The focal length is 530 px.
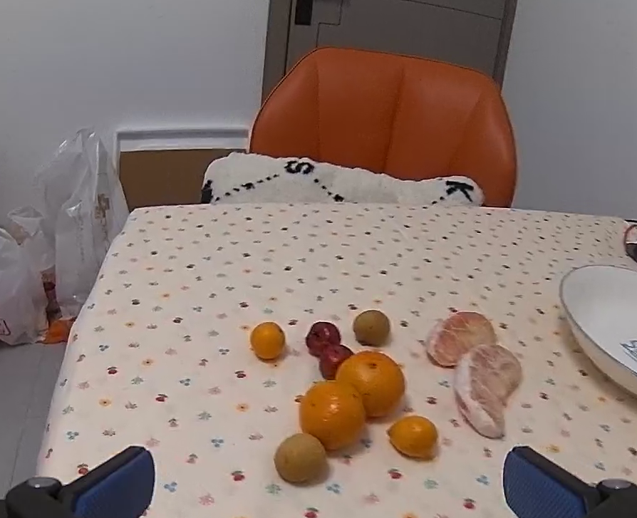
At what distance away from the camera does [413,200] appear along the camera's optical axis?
0.88 meters

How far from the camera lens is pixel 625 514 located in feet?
0.24

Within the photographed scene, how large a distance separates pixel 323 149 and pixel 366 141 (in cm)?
8.1

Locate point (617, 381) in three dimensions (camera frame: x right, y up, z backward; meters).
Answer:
(0.227, -0.087, -0.349)

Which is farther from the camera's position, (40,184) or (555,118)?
(555,118)

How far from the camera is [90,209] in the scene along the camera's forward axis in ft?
4.91

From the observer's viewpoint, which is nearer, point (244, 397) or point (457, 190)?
point (244, 397)

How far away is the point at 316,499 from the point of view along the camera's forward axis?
0.26 metres

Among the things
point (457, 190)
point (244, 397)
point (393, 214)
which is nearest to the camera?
point (244, 397)

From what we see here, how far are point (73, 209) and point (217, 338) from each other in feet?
4.33

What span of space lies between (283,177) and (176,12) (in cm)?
102.9

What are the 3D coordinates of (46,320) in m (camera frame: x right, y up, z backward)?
(-0.850, -0.170, -1.498)

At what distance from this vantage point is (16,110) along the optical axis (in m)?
1.55

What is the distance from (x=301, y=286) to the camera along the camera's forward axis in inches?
18.09

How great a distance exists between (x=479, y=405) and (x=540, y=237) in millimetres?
371

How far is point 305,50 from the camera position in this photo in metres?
1.70

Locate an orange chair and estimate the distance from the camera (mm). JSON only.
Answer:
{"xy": [383, 127], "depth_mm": 975}

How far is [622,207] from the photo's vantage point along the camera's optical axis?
1.31 metres
